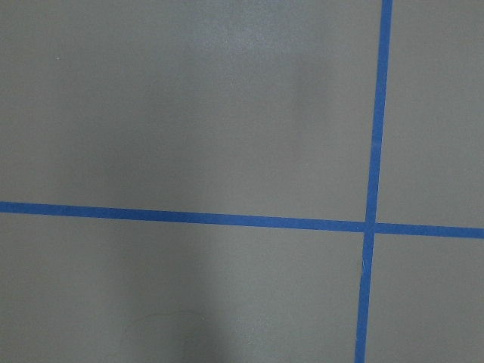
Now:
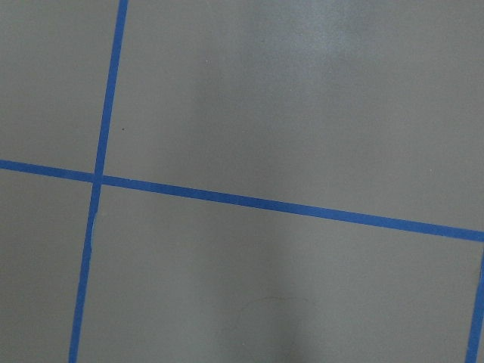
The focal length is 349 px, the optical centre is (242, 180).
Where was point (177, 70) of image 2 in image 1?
[22, 71]
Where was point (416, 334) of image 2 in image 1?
[306, 333]
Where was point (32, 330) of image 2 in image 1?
out of view
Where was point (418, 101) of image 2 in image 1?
[289, 93]
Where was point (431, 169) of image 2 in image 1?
[307, 163]
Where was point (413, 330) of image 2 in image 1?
[303, 329]
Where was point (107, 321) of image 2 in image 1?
out of view
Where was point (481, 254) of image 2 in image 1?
[361, 244]
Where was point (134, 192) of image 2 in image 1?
out of view
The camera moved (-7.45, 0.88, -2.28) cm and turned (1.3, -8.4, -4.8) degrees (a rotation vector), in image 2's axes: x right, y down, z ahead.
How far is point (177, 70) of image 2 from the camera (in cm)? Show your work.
In image 1: (22, 71)
Lens distortion: small
Corrected for the turn = (22, 71) rotated by (-1.3, 8.4, 4.8) degrees = (98, 73)
Parallax in x = 98 − 177 = -79 px
Pixels from centre = 98 − 242 = -144 px
Depth = (focal length × move right − pixels from centre × move ahead) ÷ parallax = (349 × (-7.45) − (-144) × (-2.28)) ÷ (-79) = (-2600.05 − 328.32) ÷ (-79) = -2928.37 ÷ (-79) = 37.1 cm
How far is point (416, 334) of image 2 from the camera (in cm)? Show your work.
In image 1: (306, 333)
Lens distortion: small
Corrected for the turn = (306, 333) rotated by (-1.3, 8.4, 4.8) degrees = (347, 356)
Parallax in x = 347 − 416 = -69 px
Pixels from centre = 347 − 242 = 105 px
Depth = (focal length × move right − pixels from centre × move ahead) ÷ parallax = (349 × (-7.45) − 105 × (-2.28)) ÷ (-69) = (-2600.05 − (-239.4)) ÷ (-69) = -2360.65 ÷ (-69) = 34.2 cm
